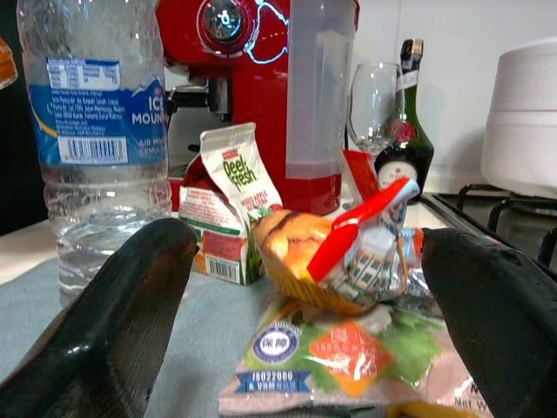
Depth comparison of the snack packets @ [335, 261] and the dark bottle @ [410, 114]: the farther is the dark bottle.
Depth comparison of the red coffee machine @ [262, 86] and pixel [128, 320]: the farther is the red coffee machine @ [262, 86].
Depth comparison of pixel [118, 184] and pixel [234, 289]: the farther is pixel [234, 289].
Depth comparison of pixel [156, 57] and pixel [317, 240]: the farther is pixel [156, 57].
